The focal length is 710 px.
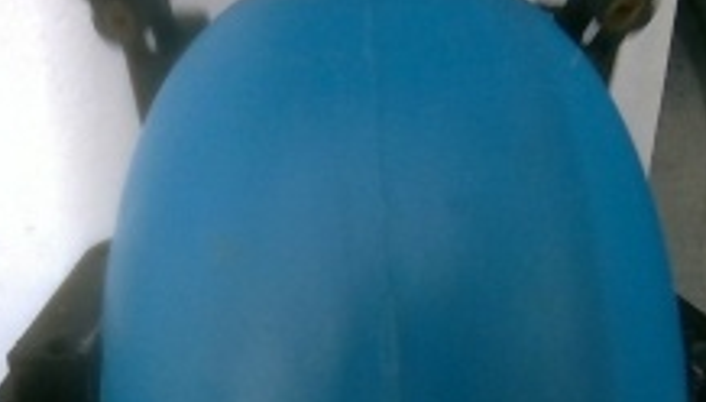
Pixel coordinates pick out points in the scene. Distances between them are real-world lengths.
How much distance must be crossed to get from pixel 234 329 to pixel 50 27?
217 mm

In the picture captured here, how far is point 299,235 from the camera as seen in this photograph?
0.222ft

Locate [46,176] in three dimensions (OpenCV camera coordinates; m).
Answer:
(-0.119, -0.010, 0.263)

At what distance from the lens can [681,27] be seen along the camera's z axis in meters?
0.368

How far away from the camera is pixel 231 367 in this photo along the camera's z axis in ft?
0.211

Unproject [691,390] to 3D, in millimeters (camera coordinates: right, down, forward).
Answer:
(36, 21, 78)

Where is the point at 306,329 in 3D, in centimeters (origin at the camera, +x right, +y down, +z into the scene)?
(-0.5, 1.2, 6.5)

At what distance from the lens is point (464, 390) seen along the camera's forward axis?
64 millimetres

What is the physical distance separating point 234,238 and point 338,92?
18 mm

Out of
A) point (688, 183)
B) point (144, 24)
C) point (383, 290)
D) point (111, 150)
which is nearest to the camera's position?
point (383, 290)

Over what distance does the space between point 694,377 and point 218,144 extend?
5.7 cm

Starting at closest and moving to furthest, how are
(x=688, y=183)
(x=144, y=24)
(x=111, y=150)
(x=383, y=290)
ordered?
(x=383, y=290), (x=144, y=24), (x=111, y=150), (x=688, y=183)

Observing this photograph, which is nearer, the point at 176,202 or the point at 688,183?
the point at 176,202

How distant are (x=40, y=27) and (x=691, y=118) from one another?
298 mm

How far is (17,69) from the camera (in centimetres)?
25.0

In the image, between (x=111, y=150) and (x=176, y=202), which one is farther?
(x=111, y=150)

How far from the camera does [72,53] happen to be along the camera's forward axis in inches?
9.77

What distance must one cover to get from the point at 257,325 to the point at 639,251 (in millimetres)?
38

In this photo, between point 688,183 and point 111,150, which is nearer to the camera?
point 111,150

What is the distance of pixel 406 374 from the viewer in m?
0.064

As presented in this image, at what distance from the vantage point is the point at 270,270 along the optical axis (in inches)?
2.63

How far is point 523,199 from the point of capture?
0.070 metres
